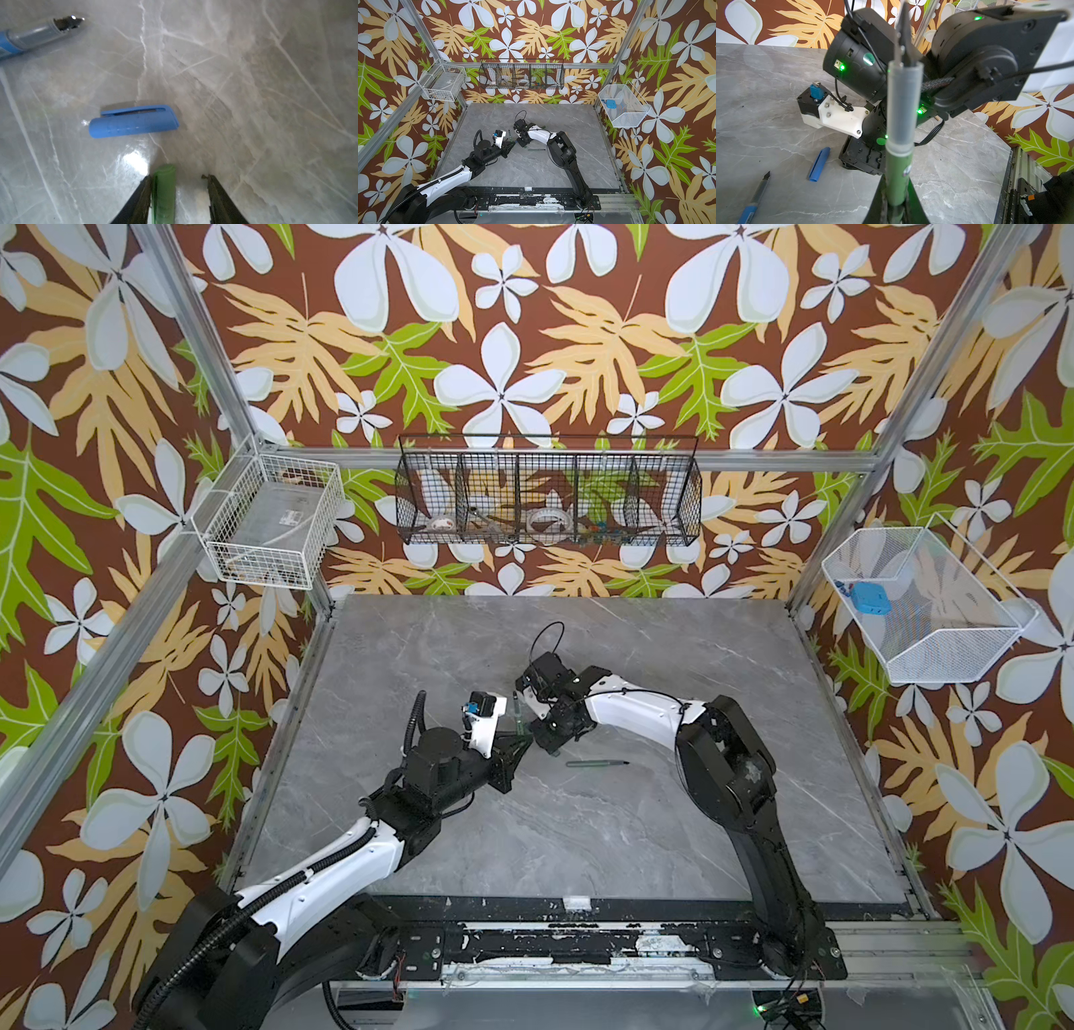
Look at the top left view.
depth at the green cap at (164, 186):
0.092 m
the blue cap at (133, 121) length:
0.057 m
